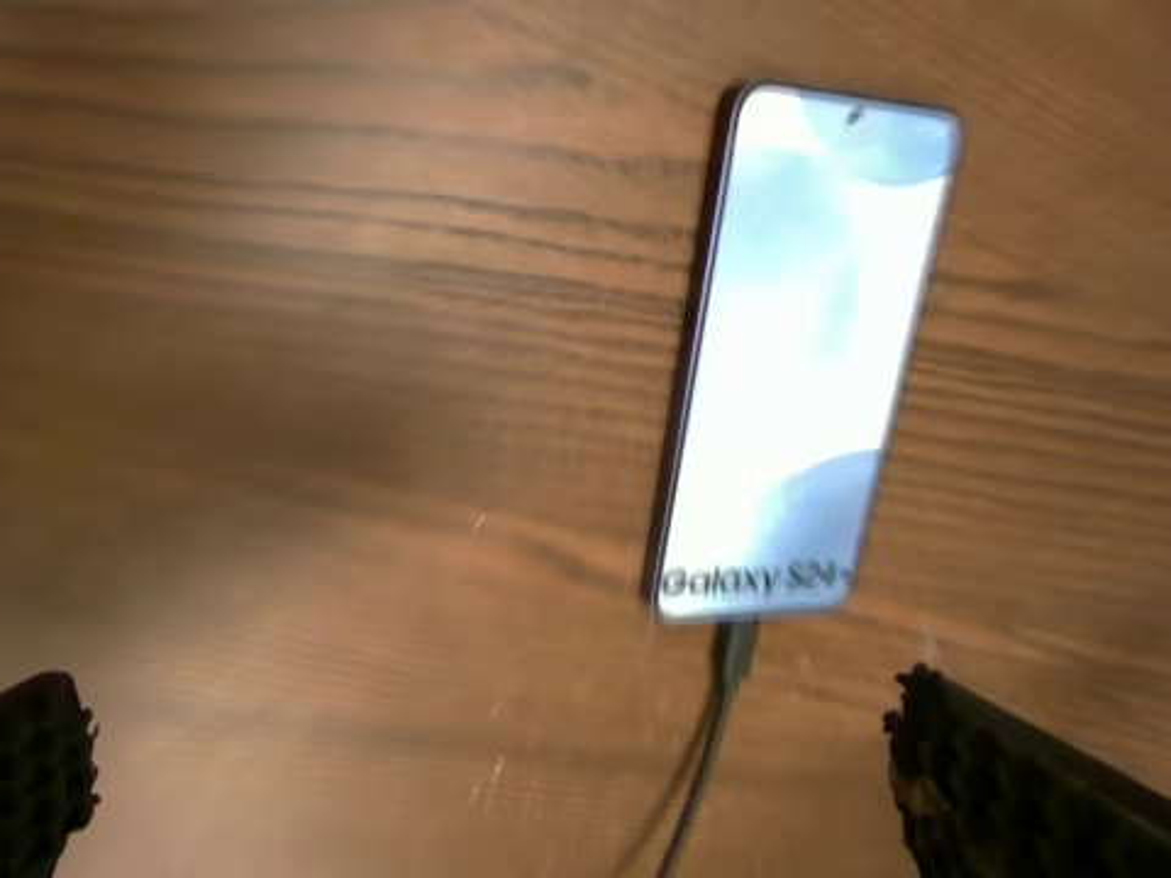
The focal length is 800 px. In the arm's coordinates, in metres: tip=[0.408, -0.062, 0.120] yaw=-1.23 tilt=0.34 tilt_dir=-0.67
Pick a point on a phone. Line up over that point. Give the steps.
Phone: at (823, 210)
Spot straight below the gripper: (330, 444)
Error right in the image ≈ 0.136 m
Error up in the image ≈ 0.061 m
Image right, in the arm's axes = (cos(yaw), sin(yaw)) = (cos(-1.23), sin(-1.23)) = (0.334, -0.942)
Image up, in the arm's axes = (-sin(yaw), cos(yaw)) = (0.942, 0.334)
Move = error right × image right + error up × image up = 0.136 × (0.334, -0.942) + 0.061 × (0.942, 0.334) = (0.103, -0.108) m
Goal = tip + move = (0.408, -0.062) + (0.103, -0.108) = (0.511, -0.170) m
Length of the move = √(0.103² + (-0.108)²) = 0.149 m
Lined up before moving (within 0.02 m)? 0.149 ≥ 0.02, so no
